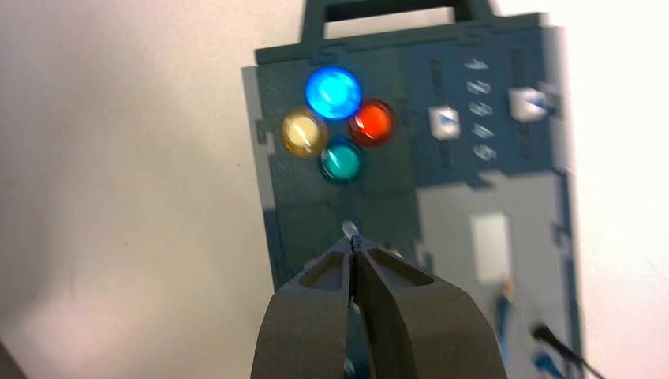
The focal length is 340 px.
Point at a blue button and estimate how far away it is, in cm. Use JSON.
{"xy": [333, 87], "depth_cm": 22.1}
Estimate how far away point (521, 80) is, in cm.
22.7
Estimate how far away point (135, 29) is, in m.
0.31
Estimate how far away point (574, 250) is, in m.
0.24
